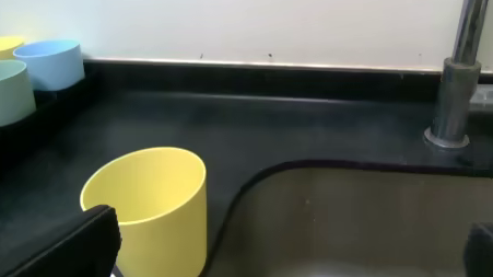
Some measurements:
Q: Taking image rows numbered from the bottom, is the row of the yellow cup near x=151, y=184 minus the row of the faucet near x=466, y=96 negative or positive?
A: Negative
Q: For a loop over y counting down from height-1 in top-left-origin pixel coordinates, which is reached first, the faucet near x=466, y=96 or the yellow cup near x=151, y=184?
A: The yellow cup
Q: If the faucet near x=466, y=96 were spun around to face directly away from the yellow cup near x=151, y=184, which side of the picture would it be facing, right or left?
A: Right
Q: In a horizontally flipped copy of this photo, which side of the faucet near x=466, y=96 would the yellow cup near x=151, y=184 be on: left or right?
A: Right
